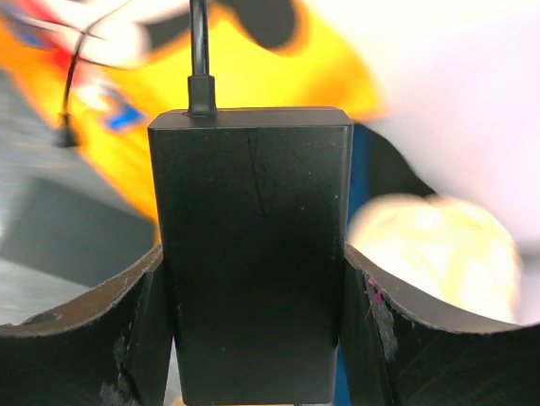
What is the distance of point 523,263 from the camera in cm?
66.2

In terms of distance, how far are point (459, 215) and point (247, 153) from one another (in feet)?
1.853

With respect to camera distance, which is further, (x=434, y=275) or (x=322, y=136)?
(x=434, y=275)

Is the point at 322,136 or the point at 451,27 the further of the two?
the point at 451,27

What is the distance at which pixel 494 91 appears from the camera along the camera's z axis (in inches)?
20.11

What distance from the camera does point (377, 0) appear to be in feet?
1.663

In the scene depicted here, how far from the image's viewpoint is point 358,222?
60.4 centimetres

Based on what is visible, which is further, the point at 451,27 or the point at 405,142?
the point at 405,142

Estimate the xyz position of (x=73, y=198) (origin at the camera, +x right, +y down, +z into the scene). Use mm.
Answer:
(-253, -5, 468)

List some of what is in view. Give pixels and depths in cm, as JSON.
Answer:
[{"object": "power brick", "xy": [249, 205], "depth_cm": 10.7}]

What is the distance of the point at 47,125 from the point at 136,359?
0.491 m

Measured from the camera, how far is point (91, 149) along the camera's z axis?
18.92 inches

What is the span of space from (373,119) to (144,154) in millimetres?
399

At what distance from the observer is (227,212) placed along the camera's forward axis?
0.108m

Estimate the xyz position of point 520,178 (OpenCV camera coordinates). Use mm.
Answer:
(392, -38, 582)

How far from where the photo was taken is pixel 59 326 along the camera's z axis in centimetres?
6.4

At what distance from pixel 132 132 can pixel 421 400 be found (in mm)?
484

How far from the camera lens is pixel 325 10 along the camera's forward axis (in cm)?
55.8
